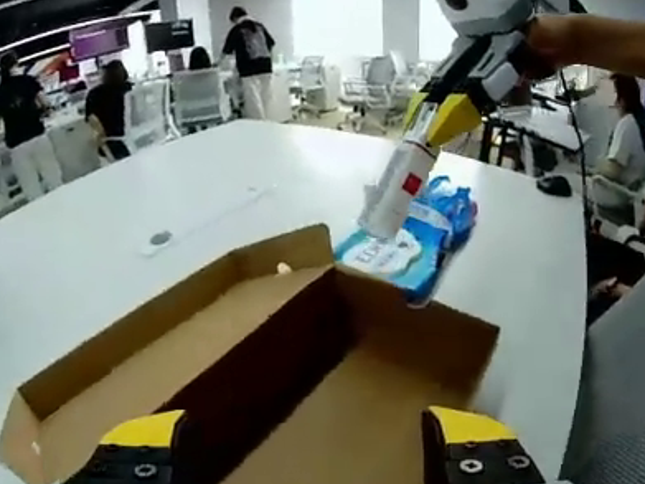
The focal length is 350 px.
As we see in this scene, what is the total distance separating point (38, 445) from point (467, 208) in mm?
589

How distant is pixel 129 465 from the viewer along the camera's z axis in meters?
0.066

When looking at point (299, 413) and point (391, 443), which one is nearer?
point (391, 443)

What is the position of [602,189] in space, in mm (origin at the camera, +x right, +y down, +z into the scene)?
(1427, -290, 1335)

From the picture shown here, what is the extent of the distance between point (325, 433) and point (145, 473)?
21.6 centimetres

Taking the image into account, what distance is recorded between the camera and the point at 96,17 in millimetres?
4716

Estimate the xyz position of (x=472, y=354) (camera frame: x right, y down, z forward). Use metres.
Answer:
(0.121, 0.088, 0.251)

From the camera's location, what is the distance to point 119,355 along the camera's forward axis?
0.289 meters

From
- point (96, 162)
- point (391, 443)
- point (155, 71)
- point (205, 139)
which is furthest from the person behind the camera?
point (155, 71)

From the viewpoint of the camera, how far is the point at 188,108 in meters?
2.934

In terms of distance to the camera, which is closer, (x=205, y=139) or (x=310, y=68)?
(x=205, y=139)

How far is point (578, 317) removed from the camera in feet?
1.145

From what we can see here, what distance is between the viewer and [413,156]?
257 mm

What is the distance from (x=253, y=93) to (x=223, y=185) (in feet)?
10.567

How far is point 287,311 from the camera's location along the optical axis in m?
0.262

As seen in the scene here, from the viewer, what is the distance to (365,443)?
242 mm

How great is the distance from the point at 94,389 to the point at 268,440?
0.557ft

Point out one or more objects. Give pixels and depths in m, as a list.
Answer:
- shoe box (263, 380): 0.253 m
- blue wipes pack (404, 243): 0.425 m
